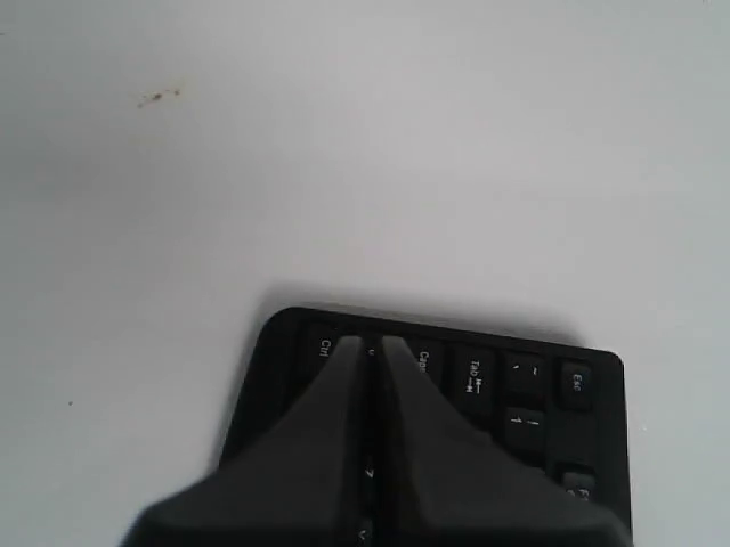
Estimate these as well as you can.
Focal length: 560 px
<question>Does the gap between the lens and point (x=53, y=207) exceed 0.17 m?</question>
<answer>yep</answer>
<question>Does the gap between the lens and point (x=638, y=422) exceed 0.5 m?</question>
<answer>nope</answer>
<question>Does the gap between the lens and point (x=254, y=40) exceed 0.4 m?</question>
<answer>nope</answer>
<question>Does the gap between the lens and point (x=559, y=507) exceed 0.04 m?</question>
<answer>yep</answer>
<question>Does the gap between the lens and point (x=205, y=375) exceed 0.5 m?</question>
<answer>nope</answer>
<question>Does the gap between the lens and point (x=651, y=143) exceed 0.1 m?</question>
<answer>yep</answer>
